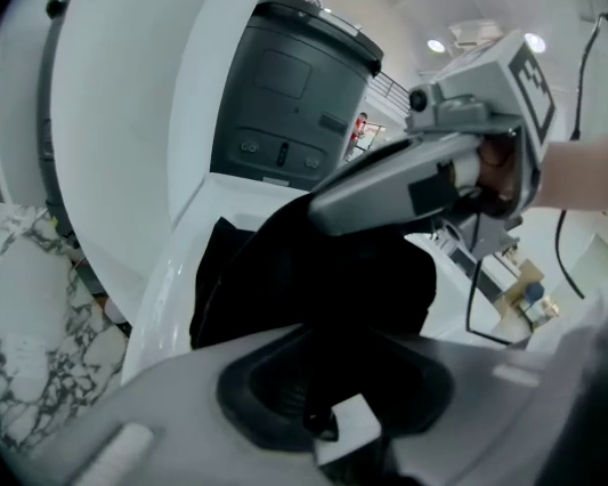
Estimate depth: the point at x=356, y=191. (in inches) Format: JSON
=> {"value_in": 3.2}
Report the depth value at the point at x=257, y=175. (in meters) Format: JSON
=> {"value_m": 0.598}
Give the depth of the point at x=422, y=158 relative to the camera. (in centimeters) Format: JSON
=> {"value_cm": 6.5}
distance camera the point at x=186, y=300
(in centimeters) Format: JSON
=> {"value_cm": 16.1}
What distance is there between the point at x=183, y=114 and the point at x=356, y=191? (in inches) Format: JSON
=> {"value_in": 9.8}
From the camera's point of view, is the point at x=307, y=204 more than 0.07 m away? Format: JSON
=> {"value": true}
